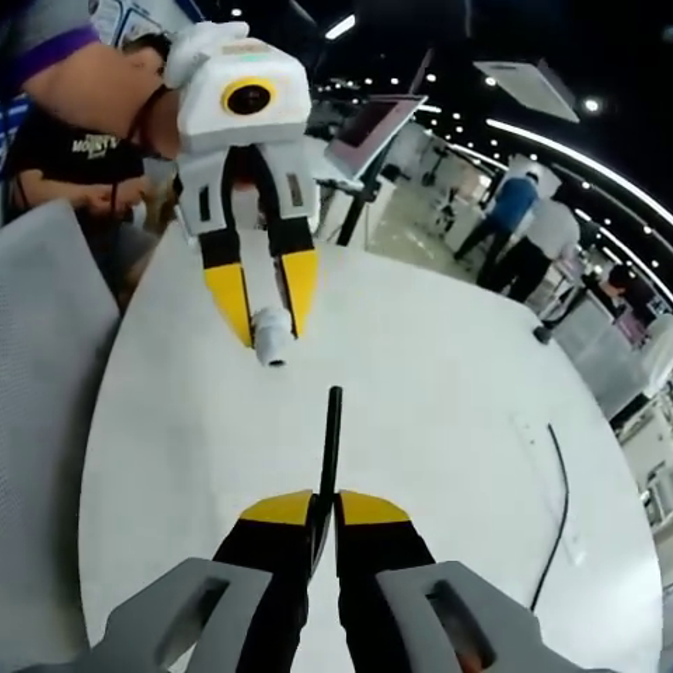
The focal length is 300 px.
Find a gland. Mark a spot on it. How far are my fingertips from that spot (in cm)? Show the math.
Where the fingertips would meet: at (322, 485), depth ≈ 12.5 cm
Gland: at (269, 340), depth ≈ 14.8 cm
Forward = object depth - fingertip depth = 14.8 - 12.5 = 2.3 cm
Right of the fingertips ≈ -2.6 cm
Down from the fingertips ≈ -6.6 cm
Distance = sqrt(forward^2 + right^2 + down^2) = sqrt(2.3^2 + (-2.6)^2 + (-6.6)^2) = 7.5 cm
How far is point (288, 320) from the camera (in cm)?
15.7
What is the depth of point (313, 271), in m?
0.16
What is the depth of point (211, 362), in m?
0.31
